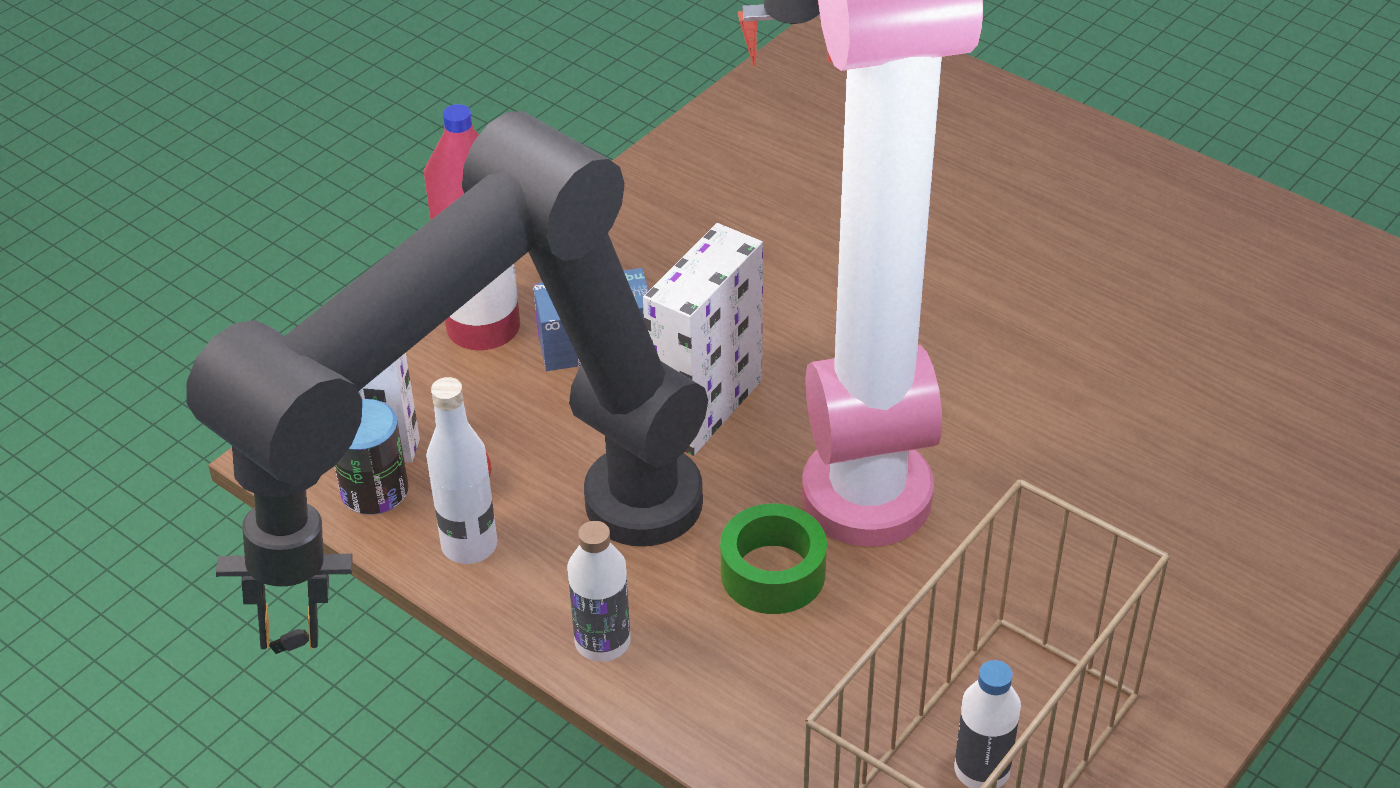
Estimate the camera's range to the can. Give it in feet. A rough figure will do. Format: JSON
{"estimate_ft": 7}
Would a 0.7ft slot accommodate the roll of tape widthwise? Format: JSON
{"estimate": true}
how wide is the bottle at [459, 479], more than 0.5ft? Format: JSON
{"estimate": false}
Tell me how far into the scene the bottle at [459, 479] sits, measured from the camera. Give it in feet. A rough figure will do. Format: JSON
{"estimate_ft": 7}
